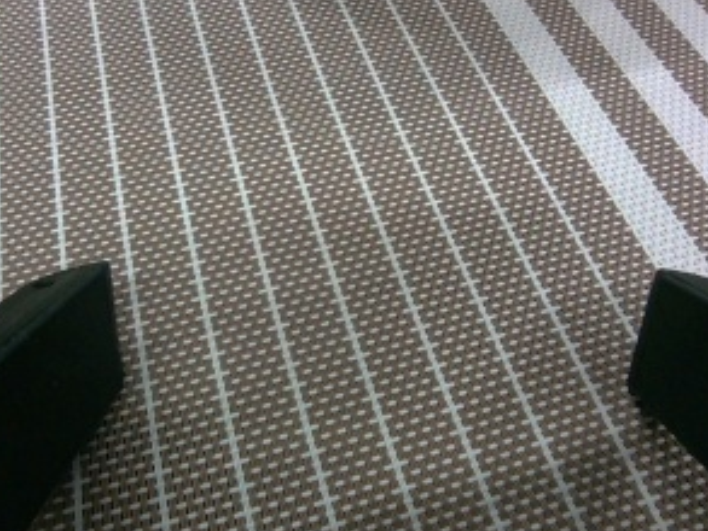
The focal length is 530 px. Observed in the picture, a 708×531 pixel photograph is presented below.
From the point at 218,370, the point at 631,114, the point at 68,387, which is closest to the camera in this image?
the point at 68,387

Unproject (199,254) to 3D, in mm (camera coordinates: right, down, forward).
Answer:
(-32, -2, 106)

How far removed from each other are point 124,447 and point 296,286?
42 mm

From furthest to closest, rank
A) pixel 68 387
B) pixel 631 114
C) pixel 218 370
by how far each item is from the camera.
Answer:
1. pixel 631 114
2. pixel 218 370
3. pixel 68 387

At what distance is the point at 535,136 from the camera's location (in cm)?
12.4

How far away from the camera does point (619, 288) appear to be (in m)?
0.107

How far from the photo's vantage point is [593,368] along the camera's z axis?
0.099m

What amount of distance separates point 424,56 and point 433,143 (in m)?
0.028

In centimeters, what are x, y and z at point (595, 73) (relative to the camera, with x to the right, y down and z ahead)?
(6.0, -4.8, 13.4)

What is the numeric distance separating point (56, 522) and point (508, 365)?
82 mm

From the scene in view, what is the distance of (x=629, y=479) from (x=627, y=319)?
0.097 ft

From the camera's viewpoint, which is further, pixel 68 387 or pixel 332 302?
pixel 332 302

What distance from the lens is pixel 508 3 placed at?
0.145 m

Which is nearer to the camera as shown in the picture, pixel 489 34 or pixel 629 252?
pixel 629 252

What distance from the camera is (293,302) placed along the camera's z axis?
102 millimetres

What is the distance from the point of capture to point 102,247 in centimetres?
10.5

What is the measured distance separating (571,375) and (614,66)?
8.4 centimetres

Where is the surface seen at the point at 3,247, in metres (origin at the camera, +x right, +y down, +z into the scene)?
(-0.072, -0.004, 0.104)

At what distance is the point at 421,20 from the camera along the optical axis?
0.460 feet

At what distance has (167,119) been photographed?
0.121 meters

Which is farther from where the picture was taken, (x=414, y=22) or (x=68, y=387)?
(x=414, y=22)

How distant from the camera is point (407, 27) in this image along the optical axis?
0.139 meters
